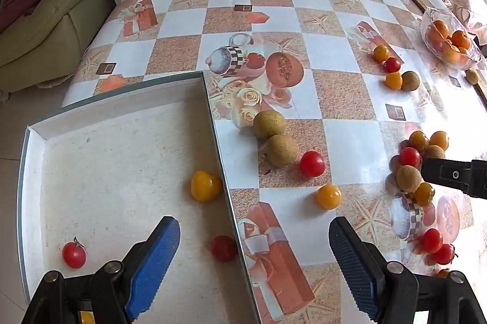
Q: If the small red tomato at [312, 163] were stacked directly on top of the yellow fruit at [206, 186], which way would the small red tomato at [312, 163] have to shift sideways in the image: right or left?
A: Left.
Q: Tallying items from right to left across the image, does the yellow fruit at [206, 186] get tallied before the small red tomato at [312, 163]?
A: No.
